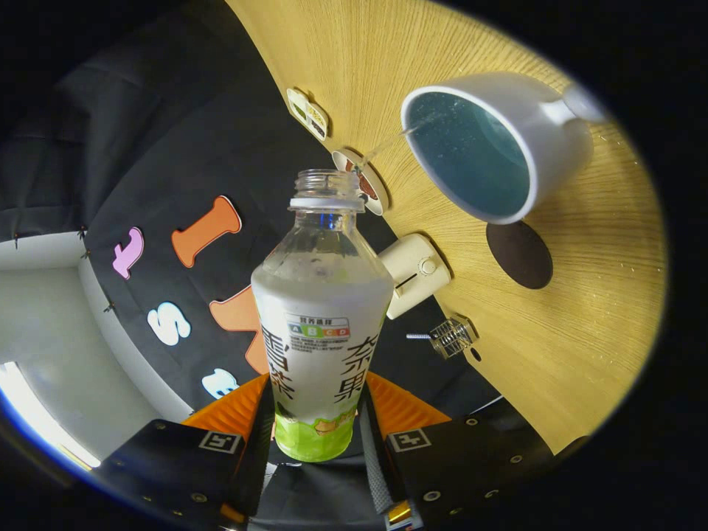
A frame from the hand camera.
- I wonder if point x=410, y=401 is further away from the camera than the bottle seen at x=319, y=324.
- yes
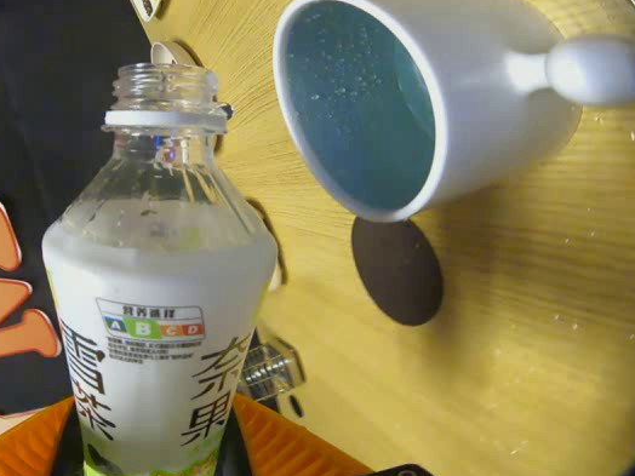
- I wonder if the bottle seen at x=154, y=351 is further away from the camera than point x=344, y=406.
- no
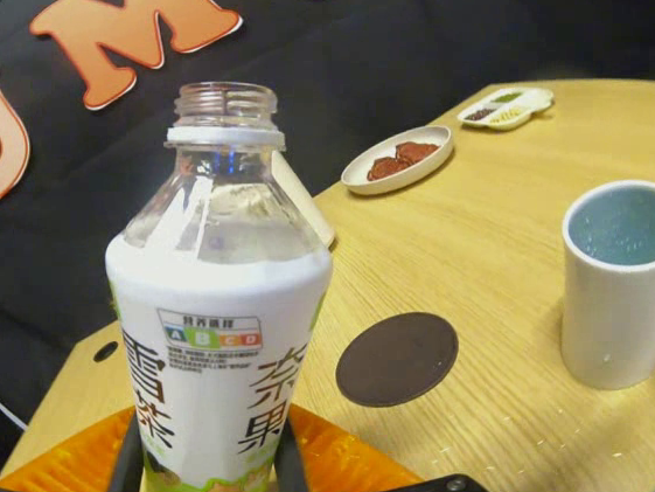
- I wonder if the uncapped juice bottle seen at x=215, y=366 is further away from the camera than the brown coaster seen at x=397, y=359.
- no
